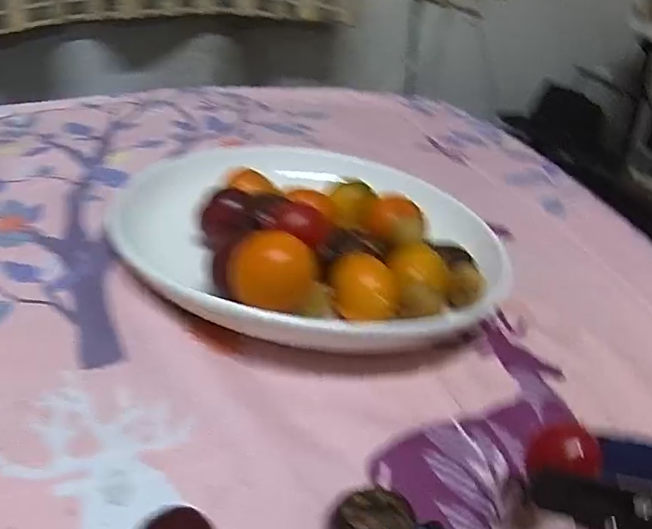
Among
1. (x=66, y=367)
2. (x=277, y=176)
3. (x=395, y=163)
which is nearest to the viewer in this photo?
(x=66, y=367)

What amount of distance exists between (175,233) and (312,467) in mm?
195

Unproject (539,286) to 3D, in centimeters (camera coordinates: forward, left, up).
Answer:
(38.5, -16.5, -0.9)

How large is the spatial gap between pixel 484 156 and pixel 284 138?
25.6 cm

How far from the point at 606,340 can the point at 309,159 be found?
27.4 centimetres

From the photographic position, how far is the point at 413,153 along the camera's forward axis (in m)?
0.588

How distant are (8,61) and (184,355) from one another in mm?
941

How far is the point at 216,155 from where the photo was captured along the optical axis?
0.415 metres

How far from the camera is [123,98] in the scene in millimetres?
598

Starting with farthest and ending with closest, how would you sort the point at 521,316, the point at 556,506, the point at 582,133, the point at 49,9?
the point at 582,133 > the point at 49,9 > the point at 521,316 > the point at 556,506

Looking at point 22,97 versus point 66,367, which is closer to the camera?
point 66,367

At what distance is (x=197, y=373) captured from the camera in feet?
0.777

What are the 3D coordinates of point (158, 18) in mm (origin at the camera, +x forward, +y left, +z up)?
(967, 303, 521)

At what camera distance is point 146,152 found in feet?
1.524

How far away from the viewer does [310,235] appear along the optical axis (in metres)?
0.266

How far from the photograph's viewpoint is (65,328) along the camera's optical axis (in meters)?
0.252

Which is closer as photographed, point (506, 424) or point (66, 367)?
point (66, 367)

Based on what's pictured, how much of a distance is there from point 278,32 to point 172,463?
1074mm

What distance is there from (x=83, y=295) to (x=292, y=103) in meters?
0.475

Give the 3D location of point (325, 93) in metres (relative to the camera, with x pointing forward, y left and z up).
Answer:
(0.746, -0.010, 0.250)

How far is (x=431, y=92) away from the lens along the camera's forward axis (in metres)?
1.300

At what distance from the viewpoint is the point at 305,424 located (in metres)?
0.223

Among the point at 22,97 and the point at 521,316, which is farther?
the point at 22,97
